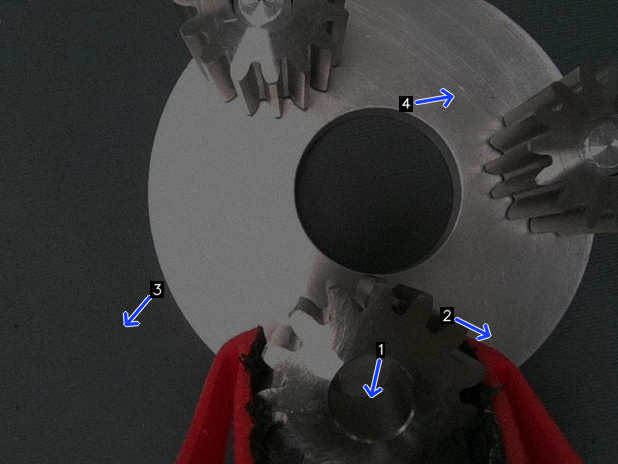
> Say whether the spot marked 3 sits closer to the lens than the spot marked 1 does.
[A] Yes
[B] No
[B] No
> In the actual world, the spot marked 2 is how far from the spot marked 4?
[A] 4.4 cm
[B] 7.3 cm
[B] 7.3 cm
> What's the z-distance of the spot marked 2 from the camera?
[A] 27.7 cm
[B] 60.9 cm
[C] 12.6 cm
[C] 12.6 cm
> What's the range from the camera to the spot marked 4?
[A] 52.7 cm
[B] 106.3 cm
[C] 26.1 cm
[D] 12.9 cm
[D] 12.9 cm
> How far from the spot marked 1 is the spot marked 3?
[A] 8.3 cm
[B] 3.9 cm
[A] 8.3 cm
